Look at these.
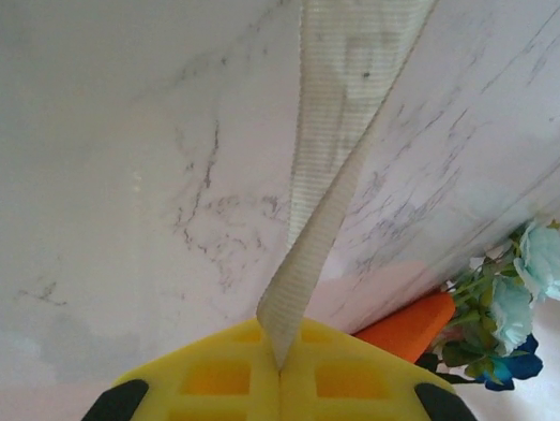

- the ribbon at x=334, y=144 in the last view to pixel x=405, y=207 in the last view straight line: 10.9 centimeters
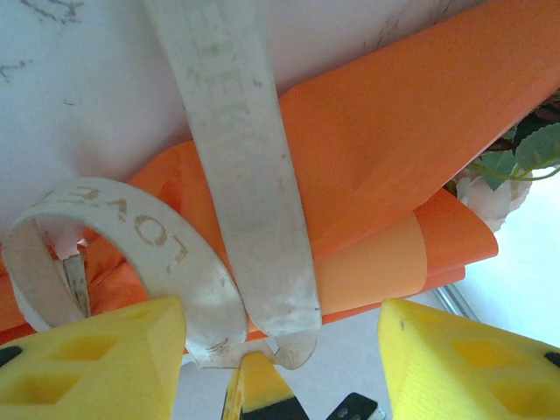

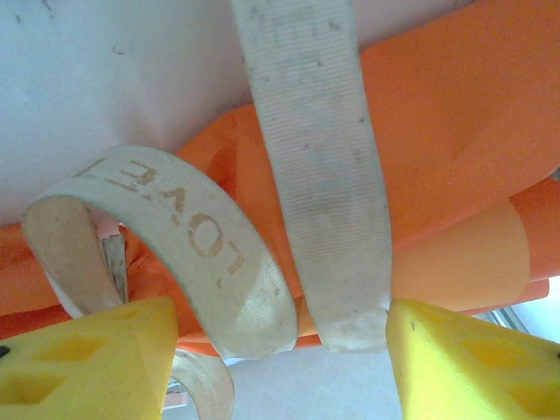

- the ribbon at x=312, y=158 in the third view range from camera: 8.1 centimeters
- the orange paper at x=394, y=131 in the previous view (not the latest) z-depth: 10.6 centimeters
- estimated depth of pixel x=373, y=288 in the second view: 13.4 centimeters
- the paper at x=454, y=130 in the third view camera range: 8.4 centimeters
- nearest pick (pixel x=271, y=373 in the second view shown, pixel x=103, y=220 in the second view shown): pixel x=103, y=220 in the second view shown
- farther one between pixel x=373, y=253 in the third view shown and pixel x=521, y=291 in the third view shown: pixel x=521, y=291 in the third view shown
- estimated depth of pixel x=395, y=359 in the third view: 8.9 centimeters
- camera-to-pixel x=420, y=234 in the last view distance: 8.9 centimeters
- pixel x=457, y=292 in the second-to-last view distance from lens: 70.8 centimeters
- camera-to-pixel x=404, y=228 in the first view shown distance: 19.8 centimeters
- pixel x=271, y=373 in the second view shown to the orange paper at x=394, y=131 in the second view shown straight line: 18.6 centimeters
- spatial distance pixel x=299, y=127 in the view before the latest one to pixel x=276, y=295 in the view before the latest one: 5.6 centimeters
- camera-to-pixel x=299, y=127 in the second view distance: 11.2 centimeters
